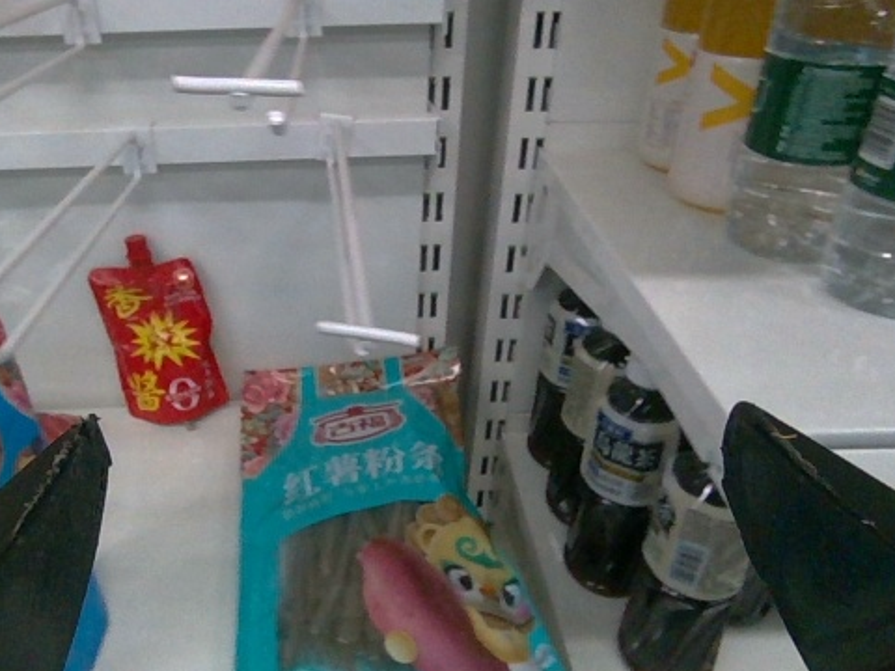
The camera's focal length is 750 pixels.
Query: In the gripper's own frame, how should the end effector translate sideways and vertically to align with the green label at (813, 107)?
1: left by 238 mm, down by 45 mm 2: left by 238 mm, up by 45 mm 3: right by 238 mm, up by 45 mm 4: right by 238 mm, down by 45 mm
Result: 4: right by 238 mm, down by 45 mm
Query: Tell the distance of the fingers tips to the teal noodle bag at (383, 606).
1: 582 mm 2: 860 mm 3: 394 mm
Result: 3: 394 mm
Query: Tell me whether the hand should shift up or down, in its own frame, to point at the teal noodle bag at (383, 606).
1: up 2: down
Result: 2: down
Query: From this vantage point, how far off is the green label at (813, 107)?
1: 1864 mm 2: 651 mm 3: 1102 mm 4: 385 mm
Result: 4: 385 mm
